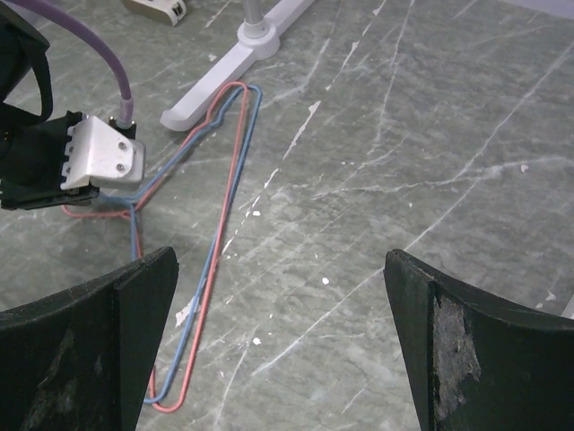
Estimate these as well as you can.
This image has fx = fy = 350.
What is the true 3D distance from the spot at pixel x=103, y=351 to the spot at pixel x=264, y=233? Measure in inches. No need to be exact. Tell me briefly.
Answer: Best guess: 12 in.
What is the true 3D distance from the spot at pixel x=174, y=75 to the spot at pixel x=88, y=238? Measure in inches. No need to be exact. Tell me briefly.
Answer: Best guess: 10 in.
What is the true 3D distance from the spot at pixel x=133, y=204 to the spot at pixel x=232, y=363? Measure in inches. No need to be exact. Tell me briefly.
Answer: Best guess: 9 in.
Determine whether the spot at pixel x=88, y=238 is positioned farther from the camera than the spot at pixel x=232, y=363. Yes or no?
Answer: yes
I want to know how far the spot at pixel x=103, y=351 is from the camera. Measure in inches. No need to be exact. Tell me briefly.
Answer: It's roughly 4 in from the lens.
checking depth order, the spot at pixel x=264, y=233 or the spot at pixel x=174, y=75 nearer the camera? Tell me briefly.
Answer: The spot at pixel x=264, y=233, I think.
